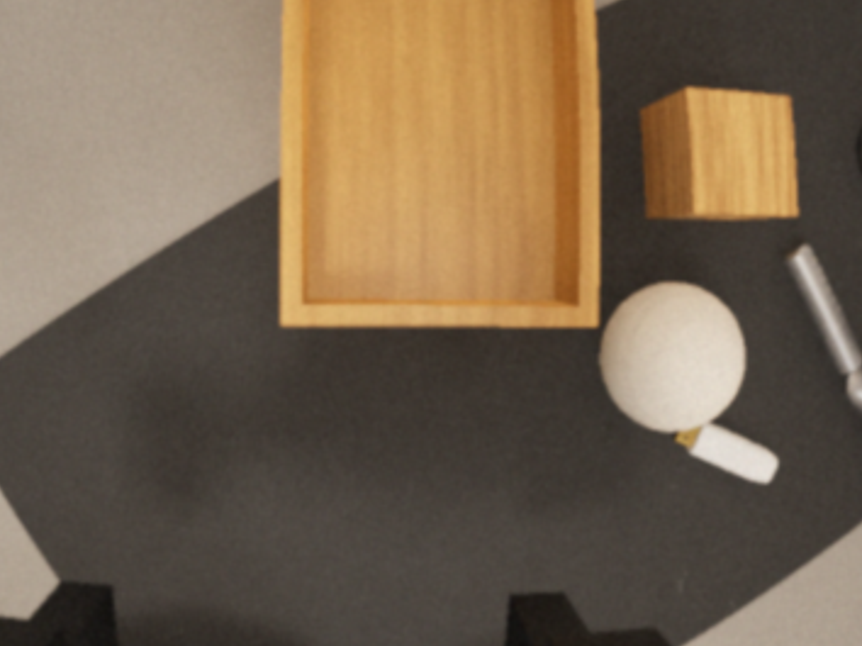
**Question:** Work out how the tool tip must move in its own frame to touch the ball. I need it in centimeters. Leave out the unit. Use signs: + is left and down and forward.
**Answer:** -9, -6, +2

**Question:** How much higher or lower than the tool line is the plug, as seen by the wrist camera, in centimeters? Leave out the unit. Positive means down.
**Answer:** -3

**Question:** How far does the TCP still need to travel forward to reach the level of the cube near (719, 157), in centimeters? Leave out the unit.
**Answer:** 3

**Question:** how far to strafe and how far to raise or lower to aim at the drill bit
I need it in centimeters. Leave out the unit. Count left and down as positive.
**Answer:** -18, -6

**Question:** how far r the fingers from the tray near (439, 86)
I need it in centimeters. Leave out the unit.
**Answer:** 16

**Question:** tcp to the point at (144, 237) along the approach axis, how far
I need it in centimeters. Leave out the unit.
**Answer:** 7

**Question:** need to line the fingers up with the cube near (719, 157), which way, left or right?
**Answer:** right

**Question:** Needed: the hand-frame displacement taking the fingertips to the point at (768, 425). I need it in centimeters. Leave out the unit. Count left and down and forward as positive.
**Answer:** -15, -3, +6

